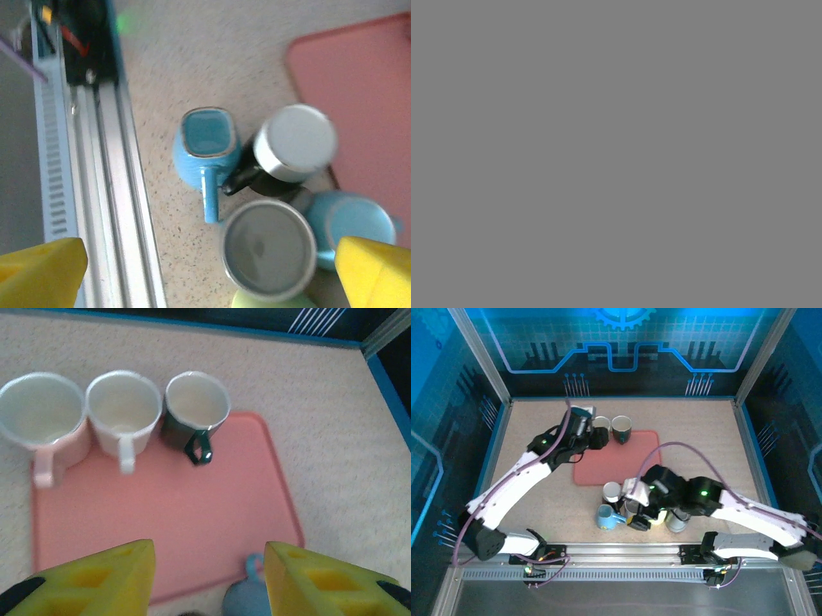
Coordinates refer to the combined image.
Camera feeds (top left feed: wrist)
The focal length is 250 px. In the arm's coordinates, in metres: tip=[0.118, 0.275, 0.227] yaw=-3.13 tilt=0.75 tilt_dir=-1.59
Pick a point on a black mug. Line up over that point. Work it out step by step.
Black mug: pixel (292, 150)
Going straight down, the gripper lands at: (204, 237)
Gap right in the picture ≈ 0.078 m
Gap up in the picture ≈ 0.076 m
Picture right, in the arm's axes = (cos(yaw), sin(yaw)) = (cos(-3.13), sin(-3.13)) = (-1.000, -0.012)
Picture up, in the arm's axes = (-sin(yaw), cos(yaw)) = (0.012, -1.000)
Move = gap right × picture right + gap up × picture up = 0.078 × (-1.000, -0.012) + 0.076 × (0.012, -1.000) = (-0.077, -0.077) m
Goal = tip + move = (0.118, 0.275) + (-0.077, -0.077) = (0.041, 0.198) m
Distance to move = √((-0.077)² + (-0.077)²) = 0.109 m
Lined up before the move (within 0.02 m)? 0.109 ≥ 0.02, so no
